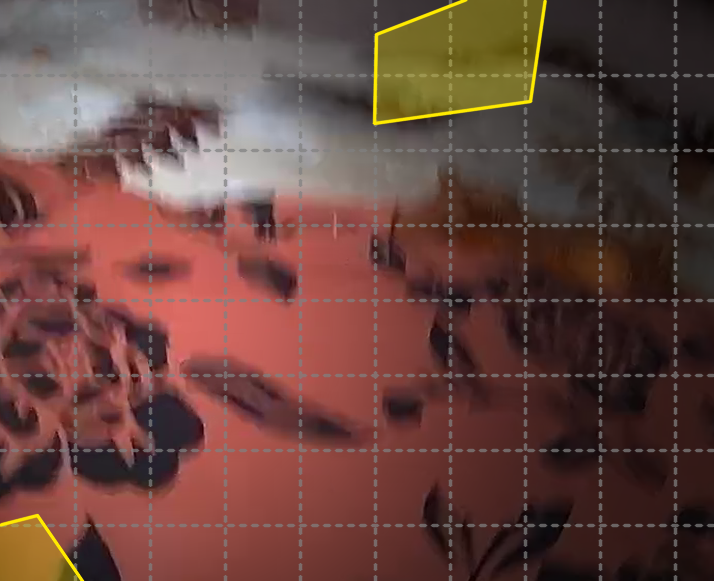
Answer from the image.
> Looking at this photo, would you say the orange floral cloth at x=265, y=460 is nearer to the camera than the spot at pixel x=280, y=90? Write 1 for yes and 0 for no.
1
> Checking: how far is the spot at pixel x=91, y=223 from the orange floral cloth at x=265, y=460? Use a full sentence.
Going straight from the spot at pixel x=91, y=223 to the orange floral cloth at x=265, y=460 covers 4.3 inches.
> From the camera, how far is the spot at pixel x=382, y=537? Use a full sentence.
The spot at pixel x=382, y=537 has a depth from the camera of 5.4 inches.
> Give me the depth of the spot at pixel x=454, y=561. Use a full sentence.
Looking through the camera, the spot at pixel x=454, y=561 is about 5.3 inches away.
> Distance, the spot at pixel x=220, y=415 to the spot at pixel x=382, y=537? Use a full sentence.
The spot at pixel x=220, y=415 and the spot at pixel x=382, y=537 are 2.0 inches apart.
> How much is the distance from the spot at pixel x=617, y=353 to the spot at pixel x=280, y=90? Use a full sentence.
Between the spot at pixel x=617, y=353 and the spot at pixel x=280, y=90, the distance is 11.1 inches.
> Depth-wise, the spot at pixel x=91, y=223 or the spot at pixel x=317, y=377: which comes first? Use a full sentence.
Looking at the spot at pixel x=91, y=223 and the spot at pixel x=317, y=377, what sits nearer the lens is the spot at pixel x=317, y=377.
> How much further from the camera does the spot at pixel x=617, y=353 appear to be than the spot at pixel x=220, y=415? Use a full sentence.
From the viewpoint, the spot at pixel x=617, y=353 is farther than the spot at pixel x=220, y=415 by approximately 2.9 inches.
